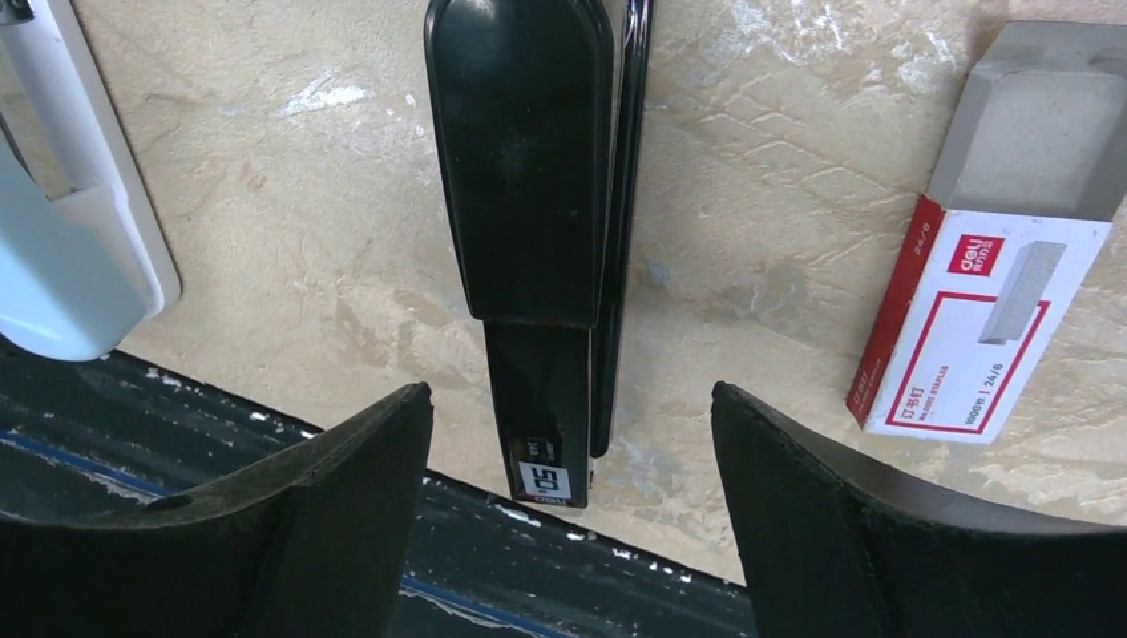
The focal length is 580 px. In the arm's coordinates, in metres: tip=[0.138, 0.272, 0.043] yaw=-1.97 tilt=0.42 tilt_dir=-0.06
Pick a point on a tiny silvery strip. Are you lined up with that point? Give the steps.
Tiny silvery strip: at (1038, 255)
Spot straight below the gripper: (566, 429)
Offset right in the picture ≈ 0.110 m
Offset up in the picture ≈ 0.045 m
Picture right, in the arm's axes = (cos(yaw), sin(yaw)) = (cos(-1.97), sin(-1.97)) = (-0.389, -0.921)
Picture up, in the arm's axes = (-sin(yaw), cos(yaw)) = (0.921, -0.389)
Move = offset right · picture right + offset up · picture up = 0.110 · (-0.389, -0.921) + 0.045 · (0.921, -0.389) = (-0.001, -0.119) m
Target = tip + move = (0.138, 0.272) + (-0.001, -0.119) = (0.137, 0.153) m
Length of the move = √((-0.001)² + (-0.119)²) = 0.119 m
Lined up (within 0.02 m)? 0.119 ≥ 0.02, so no
